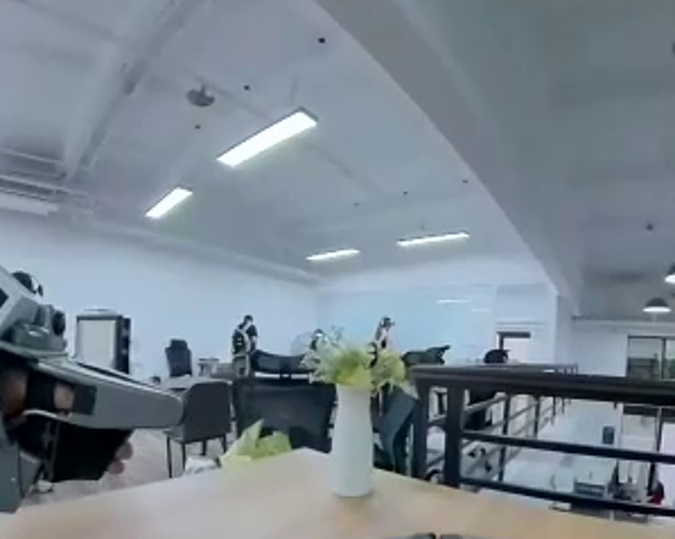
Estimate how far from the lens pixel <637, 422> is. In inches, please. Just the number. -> 172.0
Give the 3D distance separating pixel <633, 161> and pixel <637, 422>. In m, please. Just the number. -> 5.072
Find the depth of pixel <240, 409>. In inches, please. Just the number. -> 63.3
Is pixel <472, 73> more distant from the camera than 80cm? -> Yes.
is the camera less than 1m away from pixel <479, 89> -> No.
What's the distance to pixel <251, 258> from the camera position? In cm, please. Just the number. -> 660.9
